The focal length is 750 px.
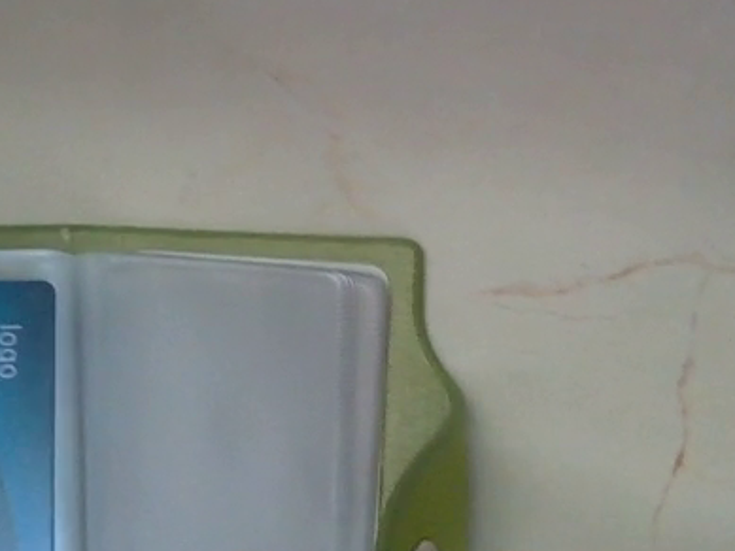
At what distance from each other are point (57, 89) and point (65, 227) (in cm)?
3.3

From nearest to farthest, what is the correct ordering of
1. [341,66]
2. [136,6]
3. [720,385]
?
[720,385]
[341,66]
[136,6]

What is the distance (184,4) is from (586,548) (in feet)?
0.460

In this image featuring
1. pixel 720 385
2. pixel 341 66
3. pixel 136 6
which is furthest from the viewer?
pixel 136 6

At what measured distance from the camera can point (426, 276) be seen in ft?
0.479

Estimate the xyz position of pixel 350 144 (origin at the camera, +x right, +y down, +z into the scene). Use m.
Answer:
(-0.003, -0.026, 0.151)

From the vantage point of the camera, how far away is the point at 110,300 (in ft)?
0.575

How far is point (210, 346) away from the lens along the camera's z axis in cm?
16.4

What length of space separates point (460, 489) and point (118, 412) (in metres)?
0.084

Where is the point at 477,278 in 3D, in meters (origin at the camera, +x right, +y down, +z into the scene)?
(0.021, 0.001, 0.142)

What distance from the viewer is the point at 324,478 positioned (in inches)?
5.99

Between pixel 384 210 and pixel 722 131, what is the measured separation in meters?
0.062

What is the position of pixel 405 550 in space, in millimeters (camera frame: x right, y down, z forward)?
(7, 48, 128)

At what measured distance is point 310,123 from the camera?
155 mm

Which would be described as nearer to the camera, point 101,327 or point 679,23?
point 679,23

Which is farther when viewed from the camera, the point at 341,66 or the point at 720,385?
the point at 341,66

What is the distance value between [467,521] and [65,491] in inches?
3.85

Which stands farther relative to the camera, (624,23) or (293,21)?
(293,21)

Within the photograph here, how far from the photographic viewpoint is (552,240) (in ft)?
0.443

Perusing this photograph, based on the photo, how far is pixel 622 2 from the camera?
12.8 cm

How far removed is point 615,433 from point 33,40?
0.533ft

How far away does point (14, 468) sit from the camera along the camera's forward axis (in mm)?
165

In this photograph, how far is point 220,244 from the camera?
6.50 inches
